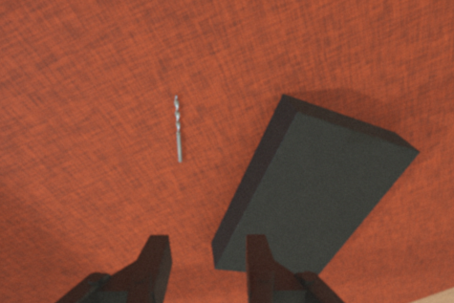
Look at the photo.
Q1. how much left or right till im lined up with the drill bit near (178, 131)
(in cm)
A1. Left: 3.0 centimetres.

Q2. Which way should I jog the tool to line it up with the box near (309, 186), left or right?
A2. Right.

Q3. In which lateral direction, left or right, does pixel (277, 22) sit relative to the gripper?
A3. Right.

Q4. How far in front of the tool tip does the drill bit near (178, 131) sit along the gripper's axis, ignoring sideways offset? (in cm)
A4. 11.5 centimetres.

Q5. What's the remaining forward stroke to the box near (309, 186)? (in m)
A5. 0.104 metres.

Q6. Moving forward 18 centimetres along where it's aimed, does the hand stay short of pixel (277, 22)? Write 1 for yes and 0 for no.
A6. 0

